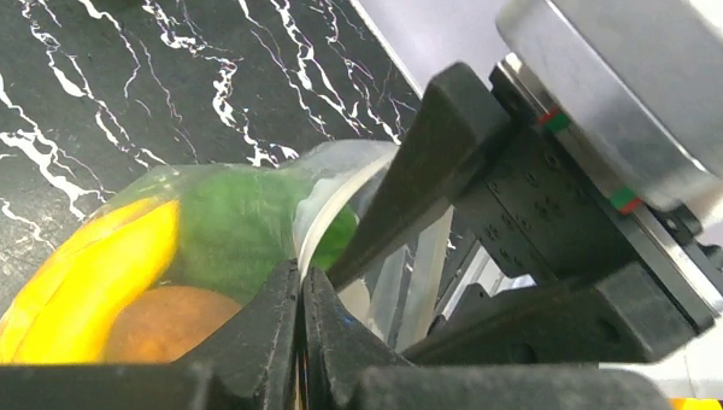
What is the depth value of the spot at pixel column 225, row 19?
roughly 18.7 inches

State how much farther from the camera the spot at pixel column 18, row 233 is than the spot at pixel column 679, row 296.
roughly 7.2 inches

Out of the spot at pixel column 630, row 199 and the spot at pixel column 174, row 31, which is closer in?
the spot at pixel column 630, row 199

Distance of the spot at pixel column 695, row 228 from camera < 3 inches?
no

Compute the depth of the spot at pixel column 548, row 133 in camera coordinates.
roughly 5.2 inches

